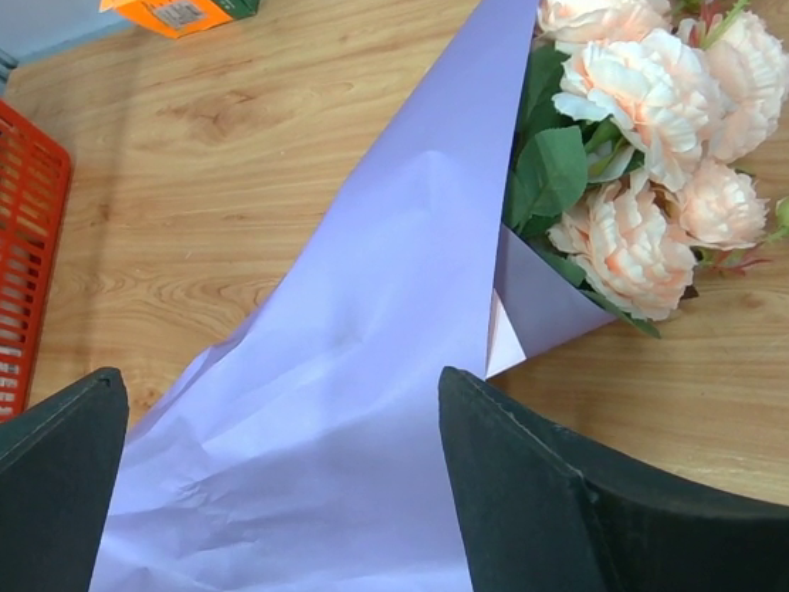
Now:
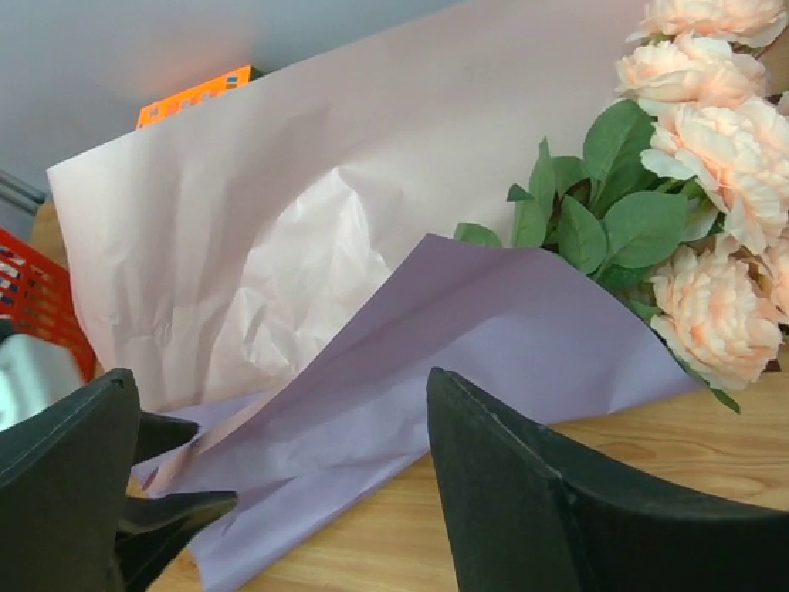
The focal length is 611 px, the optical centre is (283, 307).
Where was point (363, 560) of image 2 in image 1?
hidden
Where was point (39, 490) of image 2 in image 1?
on the gripper
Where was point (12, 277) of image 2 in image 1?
out of view
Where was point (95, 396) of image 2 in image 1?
on the gripper
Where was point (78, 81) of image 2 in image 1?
out of view
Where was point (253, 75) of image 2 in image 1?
out of view
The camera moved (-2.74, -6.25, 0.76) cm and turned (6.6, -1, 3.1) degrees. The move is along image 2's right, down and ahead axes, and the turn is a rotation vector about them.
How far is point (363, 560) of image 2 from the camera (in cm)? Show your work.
Match in image 1: hidden, so can't triangulate
Depth ~ 43.1 cm
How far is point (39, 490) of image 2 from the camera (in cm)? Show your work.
Match in image 1: it moves with the camera, so can't triangulate
Depth ~ 9.0 cm
